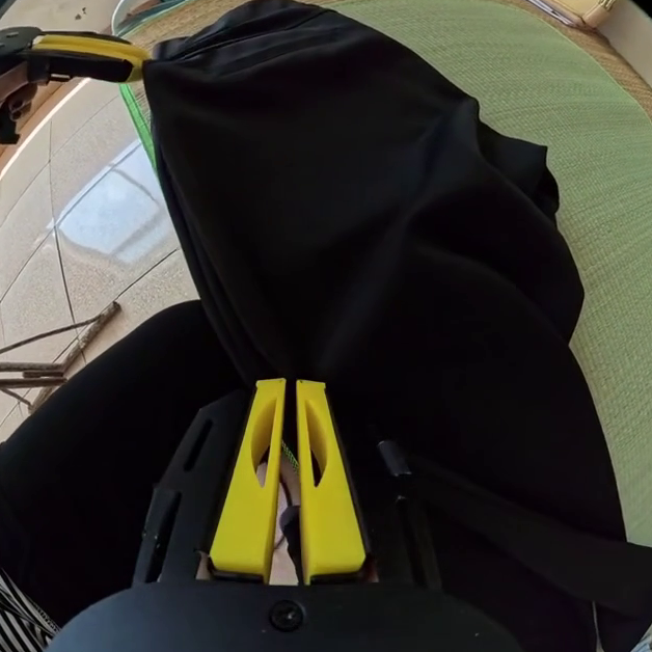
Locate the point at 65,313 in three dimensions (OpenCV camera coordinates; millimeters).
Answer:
(-1069, -118, 923)

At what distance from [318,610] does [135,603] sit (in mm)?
35

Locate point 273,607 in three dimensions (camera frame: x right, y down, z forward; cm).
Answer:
(-0.8, 4.9, 3.5)

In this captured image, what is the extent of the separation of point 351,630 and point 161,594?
1.44 inches

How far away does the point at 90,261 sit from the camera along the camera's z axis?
3.119ft

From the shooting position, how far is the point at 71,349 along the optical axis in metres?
0.88

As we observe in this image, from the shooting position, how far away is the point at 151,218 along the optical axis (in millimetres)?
944

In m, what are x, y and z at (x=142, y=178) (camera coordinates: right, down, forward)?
(-0.700, -0.638, 0.975)

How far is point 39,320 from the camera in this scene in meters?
0.93

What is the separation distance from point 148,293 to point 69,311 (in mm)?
446

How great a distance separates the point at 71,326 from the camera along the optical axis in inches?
33.64

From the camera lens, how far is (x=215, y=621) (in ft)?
0.10

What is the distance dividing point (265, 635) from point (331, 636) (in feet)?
0.04

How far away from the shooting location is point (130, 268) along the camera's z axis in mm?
924

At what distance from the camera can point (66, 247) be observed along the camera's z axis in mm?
977

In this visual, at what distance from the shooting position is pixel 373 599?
0.123 ft

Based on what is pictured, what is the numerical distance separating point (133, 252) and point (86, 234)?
335mm

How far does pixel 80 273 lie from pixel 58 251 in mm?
242
